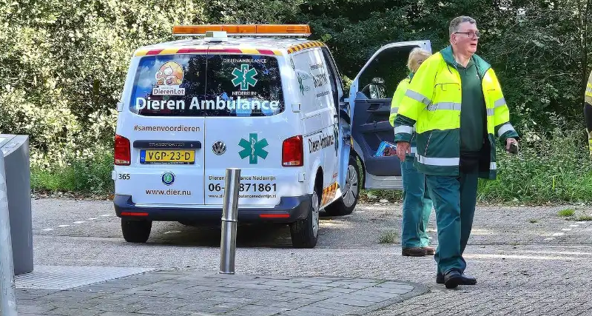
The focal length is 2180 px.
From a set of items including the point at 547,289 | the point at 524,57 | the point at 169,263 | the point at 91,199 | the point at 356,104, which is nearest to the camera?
the point at 547,289

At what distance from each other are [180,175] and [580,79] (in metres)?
28.9

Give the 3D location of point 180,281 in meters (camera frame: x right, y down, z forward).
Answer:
(-0.80, 0.86, 15.16)

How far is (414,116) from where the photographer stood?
597 inches

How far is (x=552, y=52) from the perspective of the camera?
1876 inches

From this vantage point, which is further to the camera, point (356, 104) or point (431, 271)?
point (356, 104)

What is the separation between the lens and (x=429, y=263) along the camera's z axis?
17.7 metres

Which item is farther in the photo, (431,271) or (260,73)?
(260,73)

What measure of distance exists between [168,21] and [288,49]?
20126mm

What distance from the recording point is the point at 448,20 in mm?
48813

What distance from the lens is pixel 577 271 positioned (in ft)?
53.8

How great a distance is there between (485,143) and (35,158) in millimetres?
24531

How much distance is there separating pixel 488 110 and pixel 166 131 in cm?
558

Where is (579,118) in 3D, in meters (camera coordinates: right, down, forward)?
(6.22, -0.86, 47.91)

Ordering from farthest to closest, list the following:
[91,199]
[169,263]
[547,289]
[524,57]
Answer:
[524,57] > [91,199] > [169,263] > [547,289]

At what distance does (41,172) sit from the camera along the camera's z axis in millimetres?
35164

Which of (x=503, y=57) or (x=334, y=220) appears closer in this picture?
(x=334, y=220)

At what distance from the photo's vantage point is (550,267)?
1697 cm

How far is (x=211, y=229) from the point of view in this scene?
24.3 meters

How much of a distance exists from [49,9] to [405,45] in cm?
1594

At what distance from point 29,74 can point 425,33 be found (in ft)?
40.9

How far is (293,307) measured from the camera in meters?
13.3

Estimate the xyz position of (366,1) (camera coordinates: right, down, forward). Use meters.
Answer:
(1.57, -3.47, 48.54)
